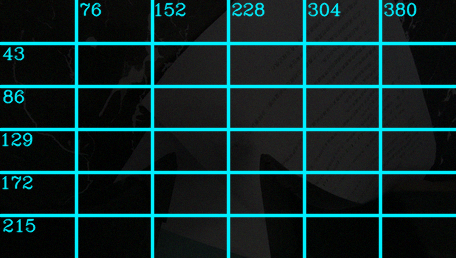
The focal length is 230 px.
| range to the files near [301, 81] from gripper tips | 9.0 centimetres |
